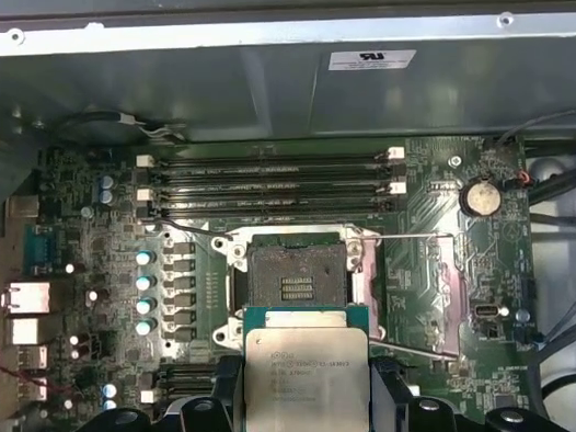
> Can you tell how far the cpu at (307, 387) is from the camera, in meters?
0.152 m.
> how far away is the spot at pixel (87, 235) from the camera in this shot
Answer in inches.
10.4 in.
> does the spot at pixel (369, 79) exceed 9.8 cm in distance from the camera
Yep.
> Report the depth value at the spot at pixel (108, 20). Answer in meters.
0.120 m.
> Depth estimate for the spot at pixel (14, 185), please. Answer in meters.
0.215 m.
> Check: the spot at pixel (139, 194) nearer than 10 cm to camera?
Nope.
